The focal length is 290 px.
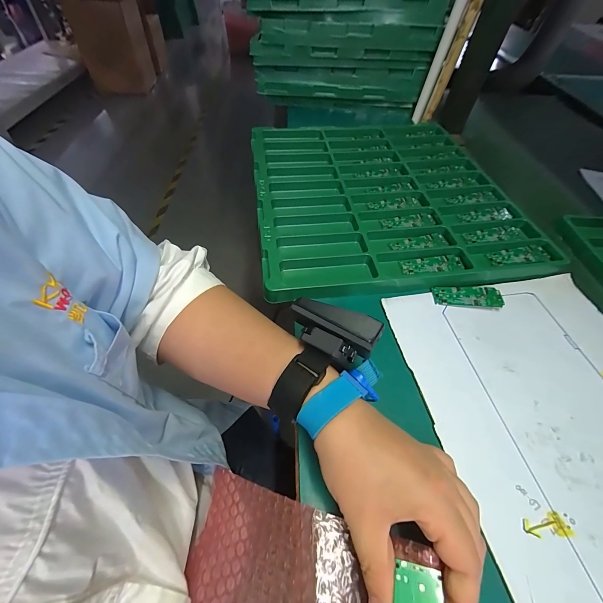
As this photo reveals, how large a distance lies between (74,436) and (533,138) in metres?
0.924

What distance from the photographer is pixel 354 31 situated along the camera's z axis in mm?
544

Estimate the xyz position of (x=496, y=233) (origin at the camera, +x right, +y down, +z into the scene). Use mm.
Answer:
(263, -92, 394)

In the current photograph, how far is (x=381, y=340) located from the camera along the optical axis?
300 mm

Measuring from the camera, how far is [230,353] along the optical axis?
0.229 metres

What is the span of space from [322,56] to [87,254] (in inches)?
24.26

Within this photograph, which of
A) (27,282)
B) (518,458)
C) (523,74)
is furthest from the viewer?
(523,74)

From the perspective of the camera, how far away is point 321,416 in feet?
0.653

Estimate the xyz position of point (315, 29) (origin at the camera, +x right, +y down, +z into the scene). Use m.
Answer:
(0.027, -0.510, 0.547)

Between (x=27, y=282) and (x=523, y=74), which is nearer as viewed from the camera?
(x=27, y=282)

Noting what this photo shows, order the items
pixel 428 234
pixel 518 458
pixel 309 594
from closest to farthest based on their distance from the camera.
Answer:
pixel 309 594 → pixel 518 458 → pixel 428 234

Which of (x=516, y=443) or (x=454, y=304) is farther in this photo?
(x=454, y=304)

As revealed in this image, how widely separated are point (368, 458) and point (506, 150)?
0.680 m

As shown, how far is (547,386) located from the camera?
0.272 metres

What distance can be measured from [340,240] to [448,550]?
0.314 m

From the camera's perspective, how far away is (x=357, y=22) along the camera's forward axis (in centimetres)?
54.0

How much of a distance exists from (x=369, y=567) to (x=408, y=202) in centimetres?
42.4

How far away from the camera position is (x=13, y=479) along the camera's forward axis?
127 millimetres

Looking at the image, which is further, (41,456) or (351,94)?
(351,94)

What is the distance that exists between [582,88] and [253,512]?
1.395m

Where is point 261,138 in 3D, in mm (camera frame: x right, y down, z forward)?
(-74, -299, 534)

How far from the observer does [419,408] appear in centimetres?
25.9

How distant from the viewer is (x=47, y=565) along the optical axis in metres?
0.131
